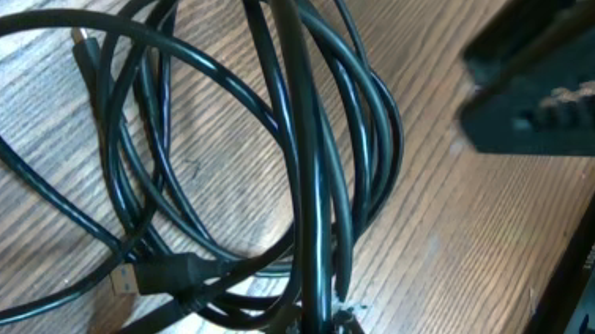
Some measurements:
the spot at (119, 174) distance to camera - 0.20 meters
distance from camera to the spot at (237, 257) - 0.23 meters
farther one between the spot at (423, 106) and the spot at (29, 241) - The spot at (423, 106)
